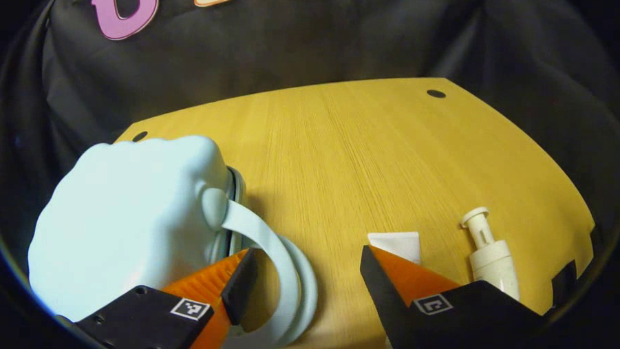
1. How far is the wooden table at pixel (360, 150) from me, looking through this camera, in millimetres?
I'd estimate 332 mm.
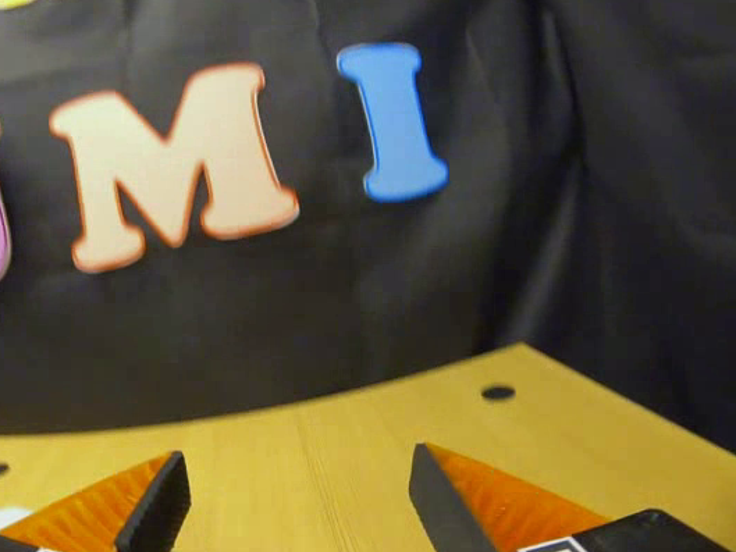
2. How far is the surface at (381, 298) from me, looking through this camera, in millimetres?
I'd estimate 762 mm.
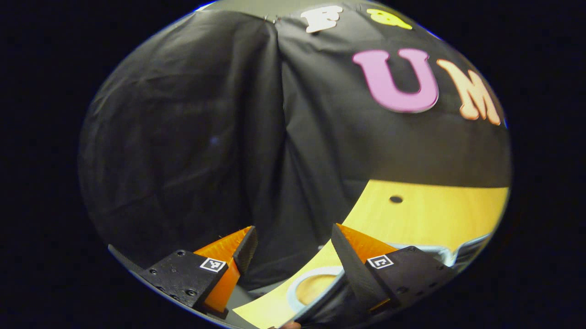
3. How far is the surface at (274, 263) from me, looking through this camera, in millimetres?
I'd estimate 668 mm.
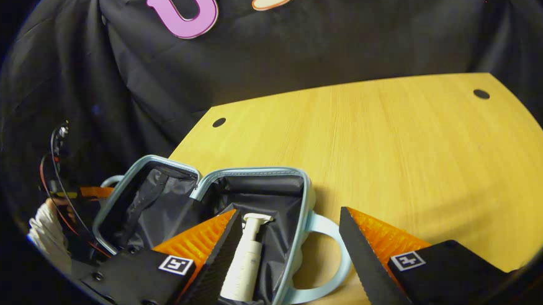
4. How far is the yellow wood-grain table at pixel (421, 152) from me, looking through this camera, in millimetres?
I'd estimate 318 mm.
